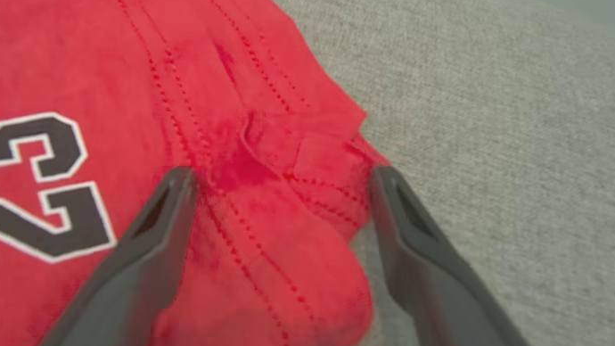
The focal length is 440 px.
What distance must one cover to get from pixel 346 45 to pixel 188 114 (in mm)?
64

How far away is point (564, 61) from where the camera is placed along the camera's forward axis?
185 mm

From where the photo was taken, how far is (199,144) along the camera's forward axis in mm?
120

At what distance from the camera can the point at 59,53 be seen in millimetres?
126

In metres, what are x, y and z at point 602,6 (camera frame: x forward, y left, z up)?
(0.461, -0.300, 0.170)

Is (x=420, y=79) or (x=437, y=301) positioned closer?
(x=437, y=301)

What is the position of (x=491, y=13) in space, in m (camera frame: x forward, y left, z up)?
(0.185, -0.076, 0.066)

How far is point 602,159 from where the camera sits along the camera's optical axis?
0.510 ft

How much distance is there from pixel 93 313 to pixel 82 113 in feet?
0.221

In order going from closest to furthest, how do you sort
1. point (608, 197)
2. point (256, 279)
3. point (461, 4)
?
point (256, 279), point (608, 197), point (461, 4)

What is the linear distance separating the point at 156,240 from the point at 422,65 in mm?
114

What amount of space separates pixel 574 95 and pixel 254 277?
0.143m

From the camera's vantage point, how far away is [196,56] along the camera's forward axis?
5.23 inches

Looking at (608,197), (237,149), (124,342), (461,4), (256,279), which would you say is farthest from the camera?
(461,4)

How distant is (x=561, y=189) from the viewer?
5.67 inches

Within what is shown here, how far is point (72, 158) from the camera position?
0.108 m

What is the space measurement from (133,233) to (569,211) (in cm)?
12.6

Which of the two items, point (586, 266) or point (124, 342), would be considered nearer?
point (124, 342)

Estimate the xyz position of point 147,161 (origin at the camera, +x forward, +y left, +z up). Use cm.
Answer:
(11.4, 4.2, 0.3)

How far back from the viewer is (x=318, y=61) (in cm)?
14.6

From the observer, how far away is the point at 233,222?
0.110m
